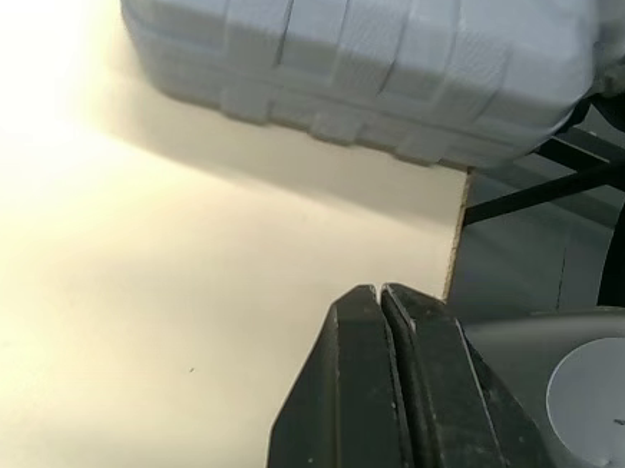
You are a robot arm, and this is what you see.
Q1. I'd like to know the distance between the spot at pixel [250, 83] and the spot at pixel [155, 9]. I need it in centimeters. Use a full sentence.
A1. Between the spot at pixel [250, 83] and the spot at pixel [155, 9], the distance is 2.8 centimeters.

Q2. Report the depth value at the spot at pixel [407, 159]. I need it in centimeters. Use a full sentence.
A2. The spot at pixel [407, 159] is at a depth of 16.8 centimeters.

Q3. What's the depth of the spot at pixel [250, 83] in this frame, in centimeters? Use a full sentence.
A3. From where the picture was taken, the spot at pixel [250, 83] is about 14.2 centimeters away.

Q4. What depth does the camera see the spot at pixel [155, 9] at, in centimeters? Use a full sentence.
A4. The spot at pixel [155, 9] sits 12.4 centimeters from the camera.

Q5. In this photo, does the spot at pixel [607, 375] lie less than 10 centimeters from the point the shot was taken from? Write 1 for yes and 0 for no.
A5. 0

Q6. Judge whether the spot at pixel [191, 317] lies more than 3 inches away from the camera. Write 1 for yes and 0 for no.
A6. 1

